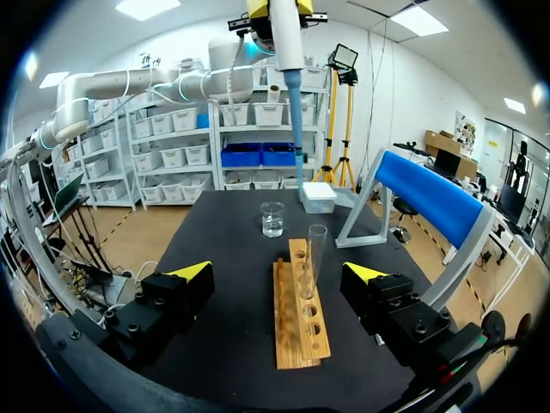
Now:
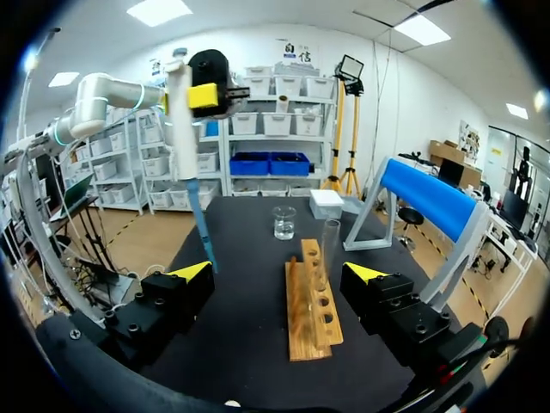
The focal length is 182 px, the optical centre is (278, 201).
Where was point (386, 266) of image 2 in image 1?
[383, 264]
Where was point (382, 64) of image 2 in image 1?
[377, 54]
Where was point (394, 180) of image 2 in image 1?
[389, 174]
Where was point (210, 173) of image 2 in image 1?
[201, 166]
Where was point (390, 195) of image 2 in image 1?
[385, 188]
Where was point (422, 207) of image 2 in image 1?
[420, 205]
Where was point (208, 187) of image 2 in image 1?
[200, 179]
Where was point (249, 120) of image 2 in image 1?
[240, 111]
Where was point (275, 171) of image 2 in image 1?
[267, 162]
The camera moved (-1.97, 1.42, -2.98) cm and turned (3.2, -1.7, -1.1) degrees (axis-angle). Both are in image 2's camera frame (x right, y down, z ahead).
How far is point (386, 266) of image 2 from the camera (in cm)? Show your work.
Match in image 1: (383, 264)
Lens distortion: too large to triangulate
Depth by eye ≈ 40.7 cm
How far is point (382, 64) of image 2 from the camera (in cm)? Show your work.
Match in image 1: (377, 54)
Lens distortion: too large to triangulate
Depth by eye ≈ 179.9 cm
